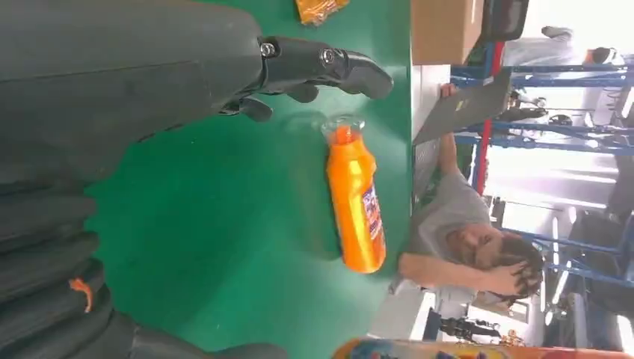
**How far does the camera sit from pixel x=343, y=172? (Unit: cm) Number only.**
45.3

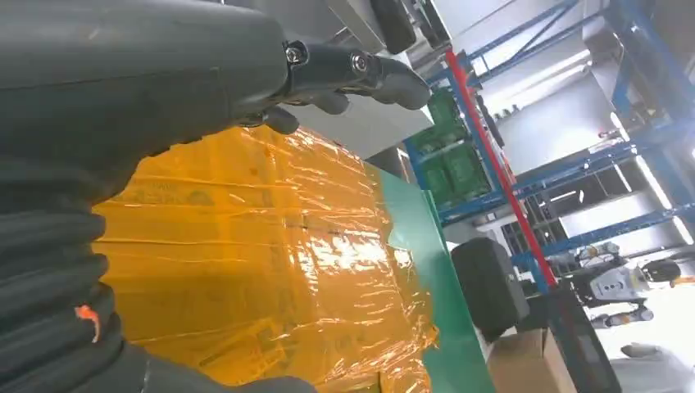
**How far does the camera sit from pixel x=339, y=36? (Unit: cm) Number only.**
93.6

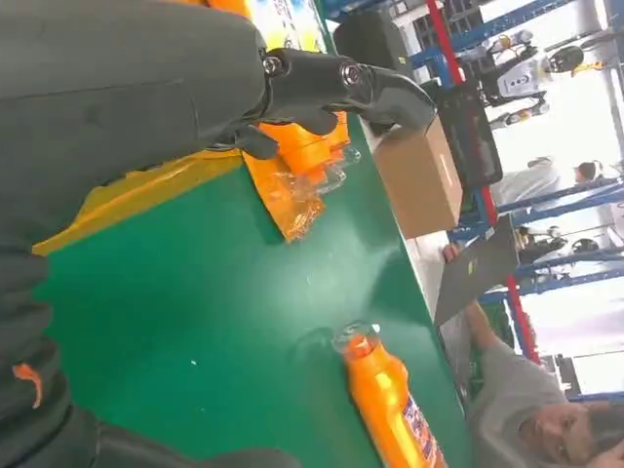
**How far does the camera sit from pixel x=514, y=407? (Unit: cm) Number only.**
99.3

